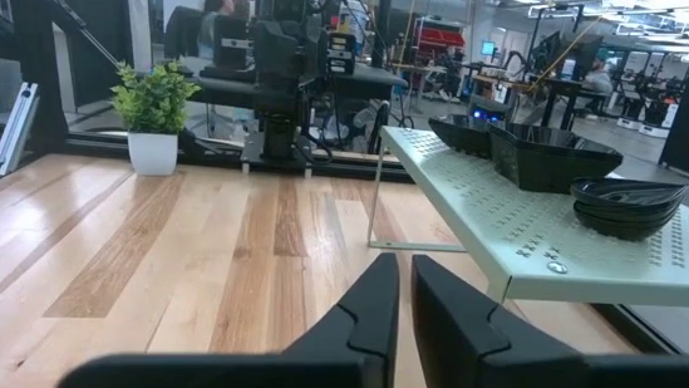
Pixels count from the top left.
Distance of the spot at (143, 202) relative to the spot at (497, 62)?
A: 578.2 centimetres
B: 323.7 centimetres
B: 323.7 centimetres

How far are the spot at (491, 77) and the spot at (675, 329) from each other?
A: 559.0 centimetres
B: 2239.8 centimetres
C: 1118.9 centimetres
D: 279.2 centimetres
D: 279.2 centimetres

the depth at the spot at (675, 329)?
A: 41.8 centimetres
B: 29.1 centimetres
A: 41.8 centimetres

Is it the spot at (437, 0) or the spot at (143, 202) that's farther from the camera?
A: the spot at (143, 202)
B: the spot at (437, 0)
B: the spot at (437, 0)

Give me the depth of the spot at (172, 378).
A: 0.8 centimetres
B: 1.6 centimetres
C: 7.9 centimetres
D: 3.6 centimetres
D: 3.6 centimetres

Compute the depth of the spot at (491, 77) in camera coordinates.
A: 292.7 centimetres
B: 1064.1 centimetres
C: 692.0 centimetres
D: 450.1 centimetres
A: 292.7 centimetres

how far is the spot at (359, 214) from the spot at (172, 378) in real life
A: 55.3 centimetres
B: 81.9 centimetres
A: 55.3 centimetres

